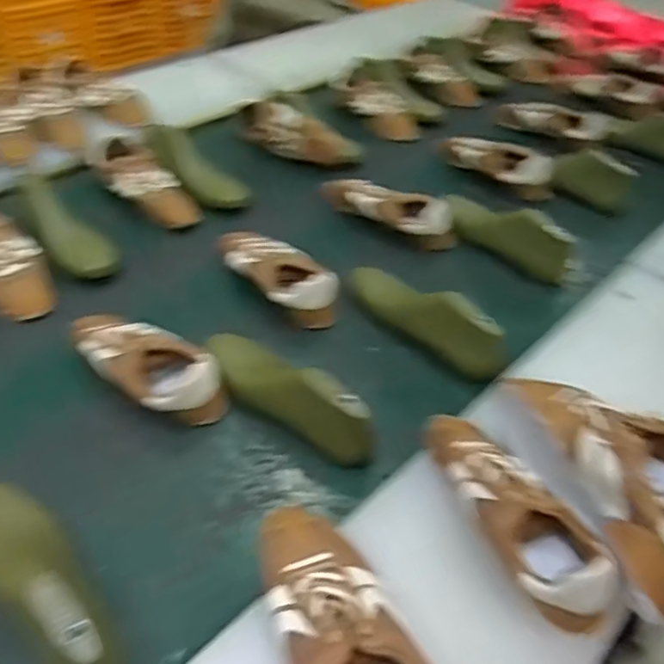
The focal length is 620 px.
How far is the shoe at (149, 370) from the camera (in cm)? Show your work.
Opposite edges: (71, 326), (228, 405)
True size across the line of sight ≈ 22.1 cm
Apparent size = √((228 - 71)² + (405 - 326)²) = 176 px
Depth = focal length × true size / apparent size = 620 × 22.1 / 176 = 77.9 cm
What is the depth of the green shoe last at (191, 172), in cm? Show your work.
Opposite edges: (146, 127), (239, 209)
True size across the line of sight ≈ 22.2 cm
Apparent size = √((239 - 146)² + (209 - 127)²) = 124 px
Depth = focal length × true size / apparent size = 620 × 22.2 / 124 = 111.0 cm
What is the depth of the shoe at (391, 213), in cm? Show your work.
Opposite edges: (321, 192), (453, 230)
True size across the line of sight ≈ 23.6 cm
Apparent size = √((453 - 321)² + (230 - 192)²) = 137 px
Depth = focal length × true size / apparent size = 620 × 23.6 / 137 = 106.8 cm
